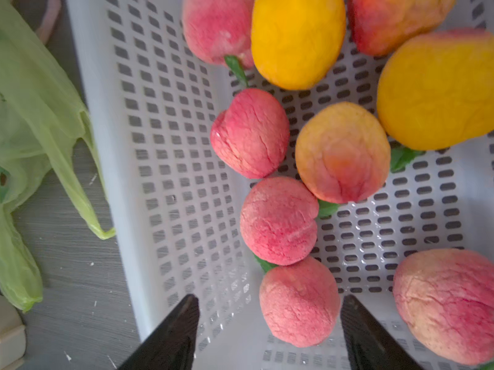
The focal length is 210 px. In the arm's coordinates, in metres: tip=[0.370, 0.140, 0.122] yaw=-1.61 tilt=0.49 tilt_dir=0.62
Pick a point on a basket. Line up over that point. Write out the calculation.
Basket: pixel (169, 160)
Where the gripper would land: (303, 253)
Gap right in the image ≈ -0.096 m
Gap up in the image ≈ 0.063 m
Image right, in the arm's axes = (cos(yaw), sin(yaw)) = (cos(-1.61), sin(-1.61)) = (-0.039, -0.999)
Image up, in the arm's axes = (-sin(yaw), cos(yaw)) = (0.999, -0.039)
Move = gap right × image right + gap up × image up = -0.096 × (-0.039, -0.999) + 0.063 × (0.999, -0.039) = (0.067, 0.093) m
New position = tip + move = (0.370, 0.140) + (0.067, 0.093) = (0.437, 0.233) m
Length of the move = √(0.067² + 0.093²) = 0.115 m
Lined up before the move (within 0.02 m)? 0.115 ≥ 0.02, so no
